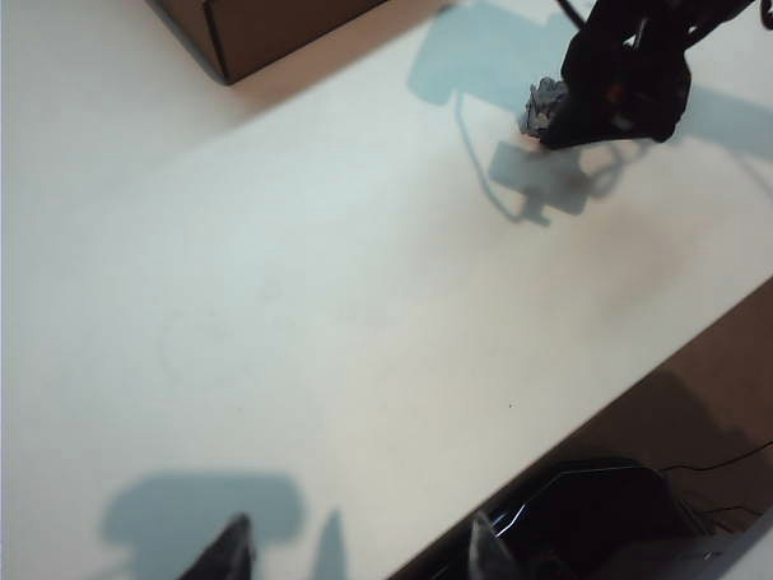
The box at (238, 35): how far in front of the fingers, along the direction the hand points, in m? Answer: 0.301m
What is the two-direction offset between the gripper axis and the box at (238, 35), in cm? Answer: 9.6cm left and 5.4cm up
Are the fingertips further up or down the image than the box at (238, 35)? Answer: down
